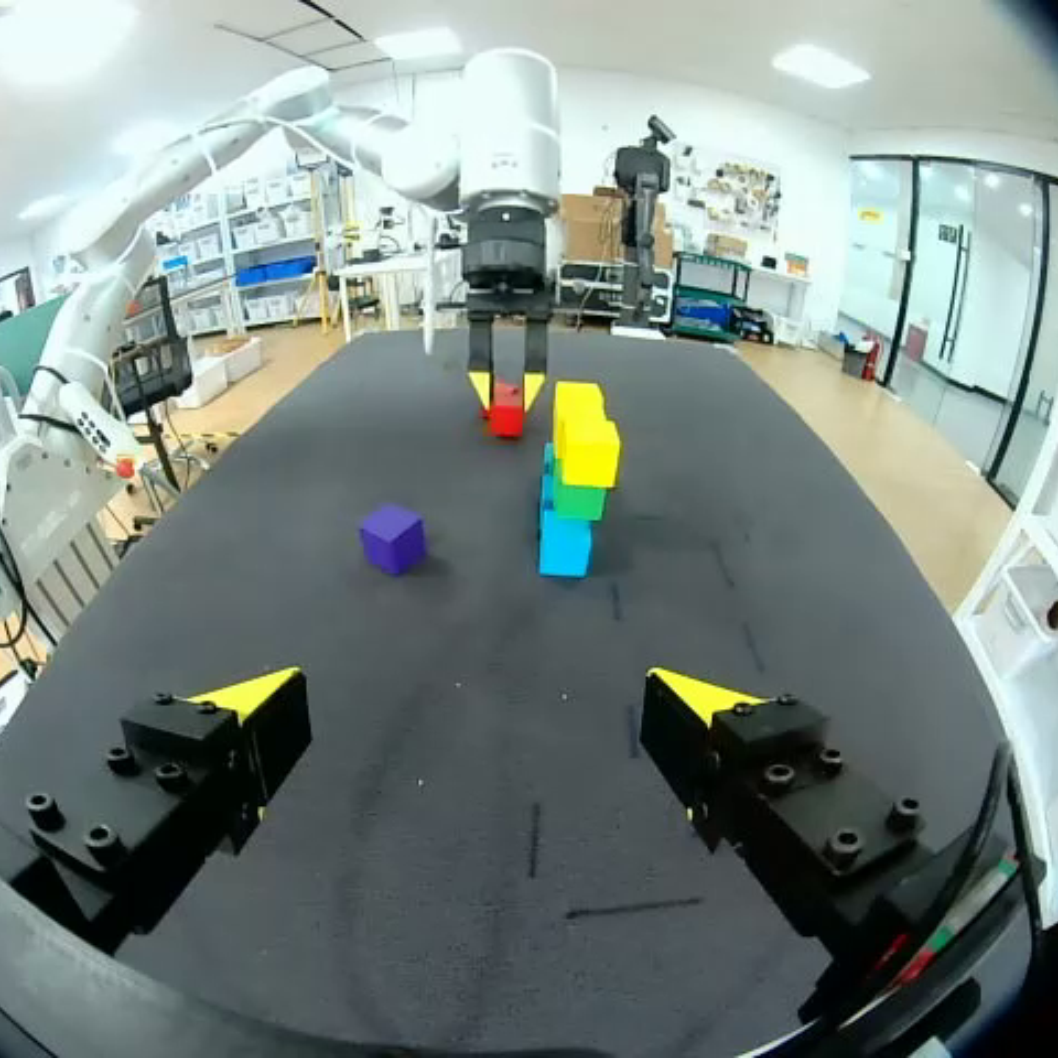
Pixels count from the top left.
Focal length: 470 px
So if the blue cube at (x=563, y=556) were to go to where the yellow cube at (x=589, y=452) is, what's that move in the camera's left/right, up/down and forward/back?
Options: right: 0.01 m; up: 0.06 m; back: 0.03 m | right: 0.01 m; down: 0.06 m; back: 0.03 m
right: 0.01 m; up: 0.06 m; back: 0.03 m
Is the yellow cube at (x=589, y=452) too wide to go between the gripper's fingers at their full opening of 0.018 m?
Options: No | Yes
Yes
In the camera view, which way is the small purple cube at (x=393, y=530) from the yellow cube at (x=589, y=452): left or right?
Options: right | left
left
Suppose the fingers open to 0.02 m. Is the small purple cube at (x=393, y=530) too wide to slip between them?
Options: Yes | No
Yes
